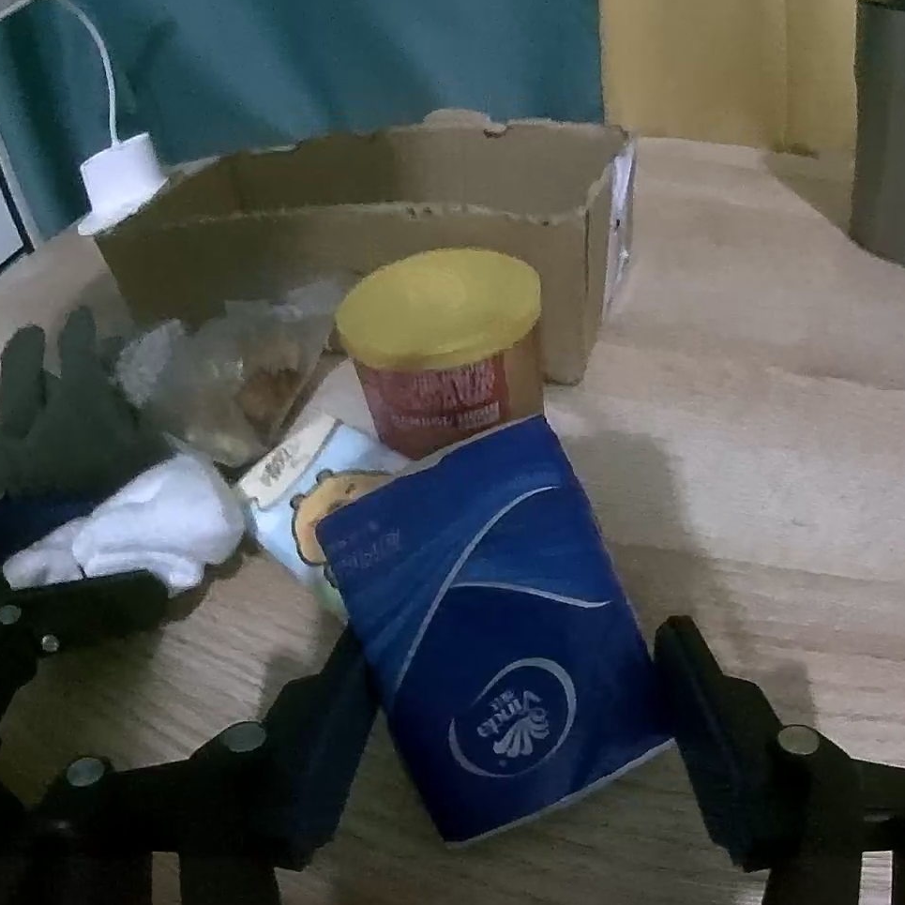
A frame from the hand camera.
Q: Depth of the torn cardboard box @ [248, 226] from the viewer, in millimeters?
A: 191 millimeters.
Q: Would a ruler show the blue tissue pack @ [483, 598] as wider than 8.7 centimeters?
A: no
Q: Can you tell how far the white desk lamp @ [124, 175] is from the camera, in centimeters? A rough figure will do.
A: I'd estimate 44 centimeters.
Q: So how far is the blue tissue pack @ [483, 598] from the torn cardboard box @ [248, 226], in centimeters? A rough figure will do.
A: Around 18 centimeters, point to point.
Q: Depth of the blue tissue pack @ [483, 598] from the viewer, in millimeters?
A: I'd estimate 105 millimeters.
